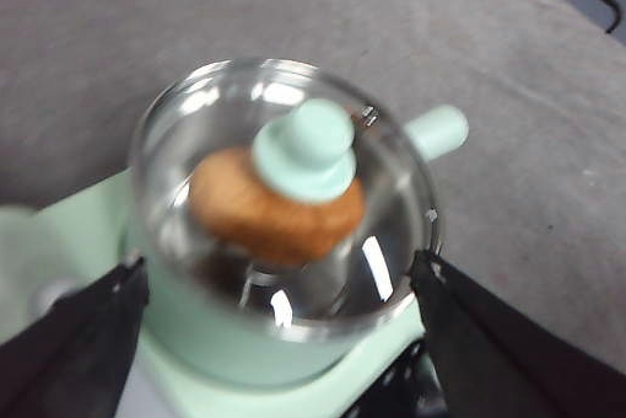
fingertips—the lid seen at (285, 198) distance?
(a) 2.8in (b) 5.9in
(b)
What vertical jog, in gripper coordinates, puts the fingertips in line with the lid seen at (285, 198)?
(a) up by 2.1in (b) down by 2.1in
(b)
